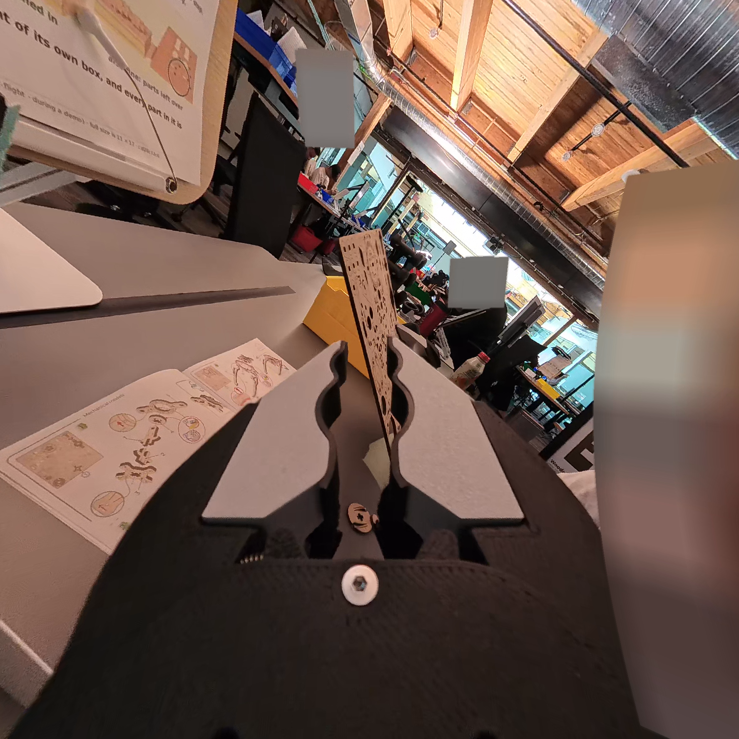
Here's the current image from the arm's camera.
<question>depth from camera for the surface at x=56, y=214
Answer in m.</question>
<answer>0.361</answer>
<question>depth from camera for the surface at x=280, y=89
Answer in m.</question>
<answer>1.945</answer>
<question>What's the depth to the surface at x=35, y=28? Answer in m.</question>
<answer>0.163</answer>
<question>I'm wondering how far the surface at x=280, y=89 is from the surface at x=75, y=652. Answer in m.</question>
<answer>2.668</answer>
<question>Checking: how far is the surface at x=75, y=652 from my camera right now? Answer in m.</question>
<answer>0.047</answer>
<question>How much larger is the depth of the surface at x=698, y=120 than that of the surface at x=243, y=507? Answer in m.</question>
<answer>1.793</answer>
